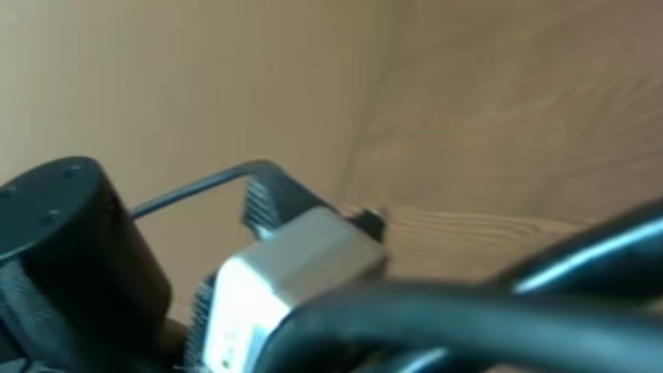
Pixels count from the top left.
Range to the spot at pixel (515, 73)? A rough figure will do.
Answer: 0.73 m
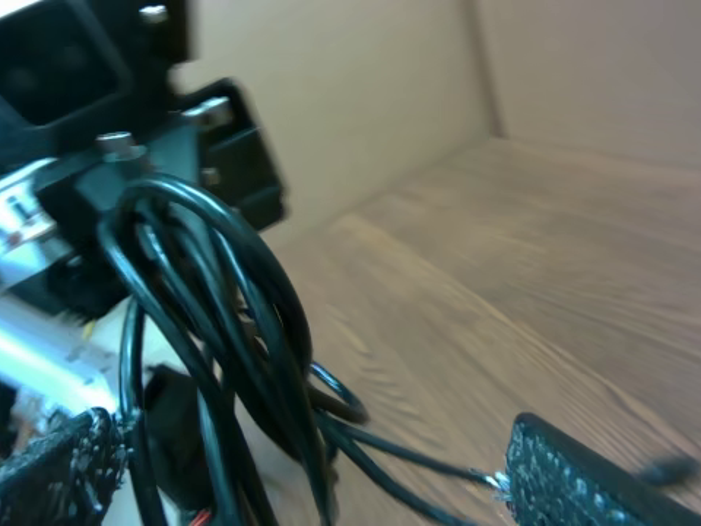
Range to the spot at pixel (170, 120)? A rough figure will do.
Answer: 0.19 m
